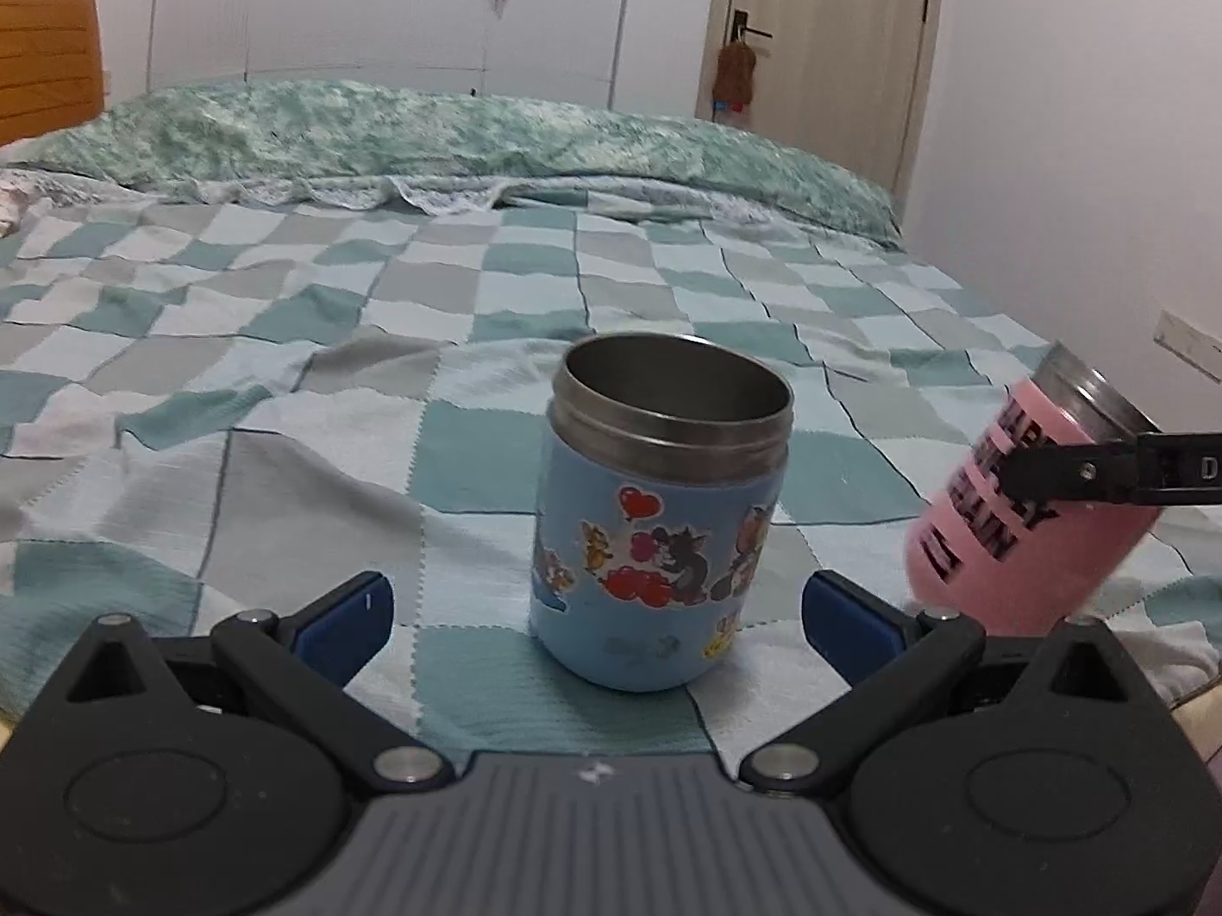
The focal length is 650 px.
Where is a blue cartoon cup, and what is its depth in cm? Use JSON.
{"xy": [663, 516], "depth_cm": 18.5}
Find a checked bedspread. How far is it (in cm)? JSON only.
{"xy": [258, 378], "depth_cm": 39.8}
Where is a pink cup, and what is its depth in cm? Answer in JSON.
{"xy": [1025, 516], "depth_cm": 17.9}
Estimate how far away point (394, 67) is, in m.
1.873
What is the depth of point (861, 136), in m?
2.171
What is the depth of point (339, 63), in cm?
183.1
